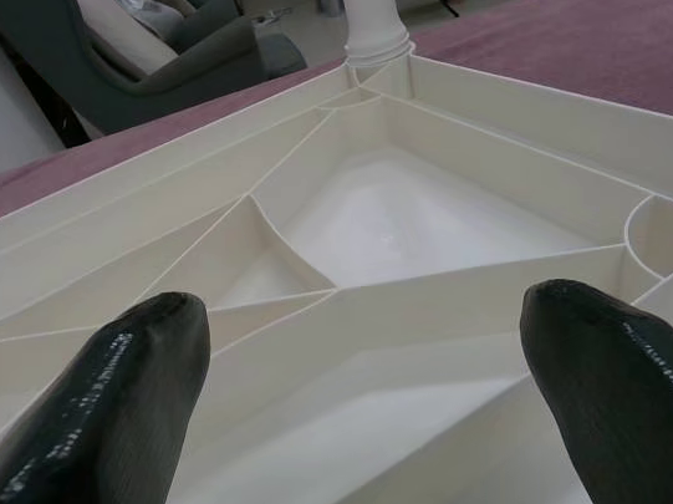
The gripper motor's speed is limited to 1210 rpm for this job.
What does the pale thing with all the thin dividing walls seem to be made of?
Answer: It seems to be made of white or cream plastic.
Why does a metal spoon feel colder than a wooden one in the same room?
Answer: Metal conducts heat away from your hand faster than wood does.
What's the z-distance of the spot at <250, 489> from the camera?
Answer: Estimated at 15 cm.
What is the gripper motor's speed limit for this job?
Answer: 1210 rpm
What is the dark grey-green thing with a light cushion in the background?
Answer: It looks like an upholstered armchair.
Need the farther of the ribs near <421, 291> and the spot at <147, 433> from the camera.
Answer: The ribs near <421, 291>, I'd say.
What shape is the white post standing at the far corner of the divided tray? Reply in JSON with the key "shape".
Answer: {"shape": "cylindrical"}
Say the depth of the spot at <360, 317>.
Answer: The camera is 17 cm from the spot at <360, 317>.
